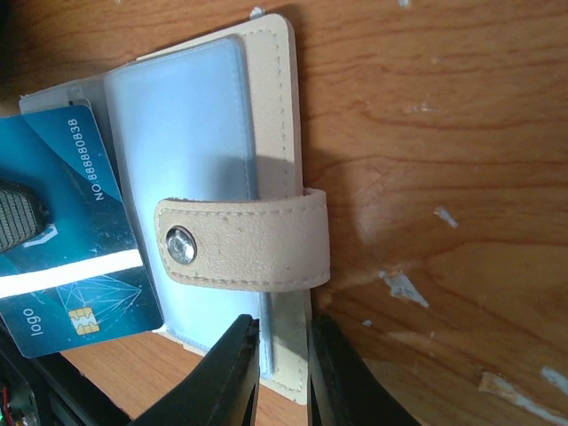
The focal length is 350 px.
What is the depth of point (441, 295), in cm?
7.5
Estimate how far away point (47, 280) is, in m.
0.12
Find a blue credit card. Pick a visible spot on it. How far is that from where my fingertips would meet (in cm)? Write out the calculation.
Where the fingertips would meet: at (289, 329), depth ≈ 9.6 cm
Blue credit card: at (51, 150), depth ≈ 11.3 cm
Forward = object depth − fingertip depth = 11.3 − 9.6 = 1.7 cm
Right of the fingertips ≈ -7.8 cm
Down from the fingertips ≈ -5.3 cm
Straight-line distance = √(forward² + right² + down²) = √(1.7² + (-7.8)² + (-5.3)²) = 9.6 cm
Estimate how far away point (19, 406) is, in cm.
31.1
